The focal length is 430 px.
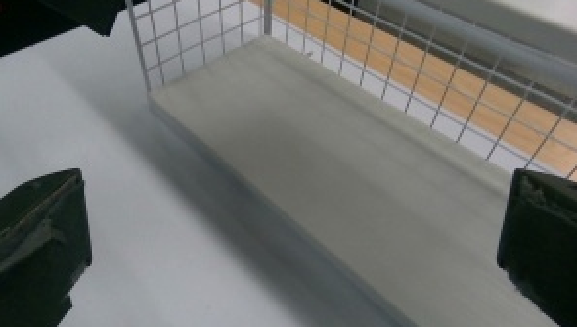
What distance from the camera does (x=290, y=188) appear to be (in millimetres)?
319

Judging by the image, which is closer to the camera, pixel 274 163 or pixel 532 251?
pixel 532 251

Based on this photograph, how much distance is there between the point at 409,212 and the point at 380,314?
0.247ft

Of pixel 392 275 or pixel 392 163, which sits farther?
pixel 392 163

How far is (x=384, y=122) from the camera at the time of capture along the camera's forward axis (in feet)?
1.218

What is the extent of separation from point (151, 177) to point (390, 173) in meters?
0.190

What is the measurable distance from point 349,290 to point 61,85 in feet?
1.117

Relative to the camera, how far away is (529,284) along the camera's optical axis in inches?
3.35

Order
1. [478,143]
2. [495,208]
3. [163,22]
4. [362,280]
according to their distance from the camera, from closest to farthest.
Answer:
[362,280] < [495,208] < [478,143] < [163,22]

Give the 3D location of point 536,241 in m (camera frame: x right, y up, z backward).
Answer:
(0.045, -0.014, -0.082)

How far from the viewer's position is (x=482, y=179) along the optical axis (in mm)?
333

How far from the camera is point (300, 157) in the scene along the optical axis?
341 mm

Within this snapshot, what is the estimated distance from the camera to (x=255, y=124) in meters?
0.364

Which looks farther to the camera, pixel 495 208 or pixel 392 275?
pixel 495 208

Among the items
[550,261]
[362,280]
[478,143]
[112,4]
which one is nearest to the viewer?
[550,261]

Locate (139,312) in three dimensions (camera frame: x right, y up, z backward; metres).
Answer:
(-0.096, -0.096, -0.267)

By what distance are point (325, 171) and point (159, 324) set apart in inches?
6.35

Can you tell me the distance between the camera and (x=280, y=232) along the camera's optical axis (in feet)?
1.026

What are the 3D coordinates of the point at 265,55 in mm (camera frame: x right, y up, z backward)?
(-25, 110, -432)

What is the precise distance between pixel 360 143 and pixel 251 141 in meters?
0.090

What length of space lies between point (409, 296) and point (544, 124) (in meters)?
0.264

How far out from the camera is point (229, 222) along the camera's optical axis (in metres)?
0.317

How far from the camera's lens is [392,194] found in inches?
12.59
